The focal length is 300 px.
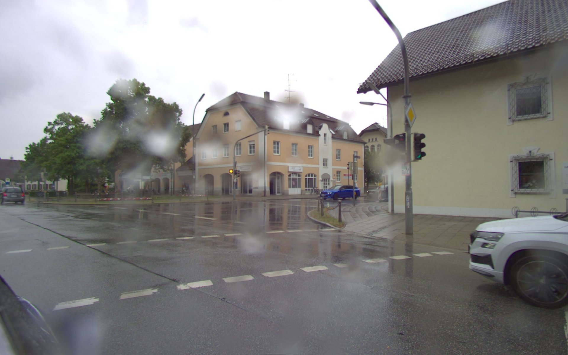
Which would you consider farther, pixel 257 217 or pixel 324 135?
pixel 324 135

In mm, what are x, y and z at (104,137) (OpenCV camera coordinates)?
(-18791, -4064, 31695)

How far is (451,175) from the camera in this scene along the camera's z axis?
12.6 metres

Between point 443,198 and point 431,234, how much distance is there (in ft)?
5.33

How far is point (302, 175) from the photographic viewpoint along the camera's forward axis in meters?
38.6

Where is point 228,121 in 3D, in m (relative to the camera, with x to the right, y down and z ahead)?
(-6.58, -6.89, 38.07)

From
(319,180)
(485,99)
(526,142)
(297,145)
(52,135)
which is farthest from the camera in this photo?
(52,135)

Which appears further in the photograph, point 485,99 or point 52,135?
point 52,135

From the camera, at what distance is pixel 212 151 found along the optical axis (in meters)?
40.0

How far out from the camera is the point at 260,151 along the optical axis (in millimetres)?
34530

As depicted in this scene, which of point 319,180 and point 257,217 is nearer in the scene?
point 257,217

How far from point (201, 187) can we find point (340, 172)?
2027 centimetres

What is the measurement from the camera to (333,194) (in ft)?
93.1

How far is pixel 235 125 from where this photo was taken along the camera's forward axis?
3738 cm

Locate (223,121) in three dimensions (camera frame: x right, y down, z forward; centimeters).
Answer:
(-739, -702, 3868)

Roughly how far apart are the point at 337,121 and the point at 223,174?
22533 mm

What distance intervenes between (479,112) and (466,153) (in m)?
1.66

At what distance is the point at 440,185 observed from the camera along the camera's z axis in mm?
12943

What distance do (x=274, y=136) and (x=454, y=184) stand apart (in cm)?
2501

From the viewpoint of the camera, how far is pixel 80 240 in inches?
308

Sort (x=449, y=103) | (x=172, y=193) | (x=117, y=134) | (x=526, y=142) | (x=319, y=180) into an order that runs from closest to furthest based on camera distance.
(x=526, y=142) < (x=449, y=103) < (x=117, y=134) < (x=319, y=180) < (x=172, y=193)

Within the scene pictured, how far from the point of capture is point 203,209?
40.9 meters

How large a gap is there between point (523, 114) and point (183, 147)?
3475cm
